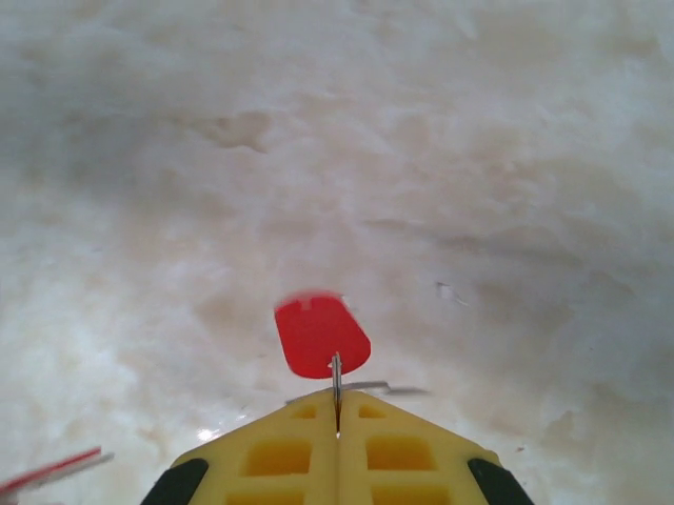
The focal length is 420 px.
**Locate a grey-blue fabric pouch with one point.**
not in frame

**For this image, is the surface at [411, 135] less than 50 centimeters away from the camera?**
yep

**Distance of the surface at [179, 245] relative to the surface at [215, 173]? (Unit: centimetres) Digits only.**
5.1

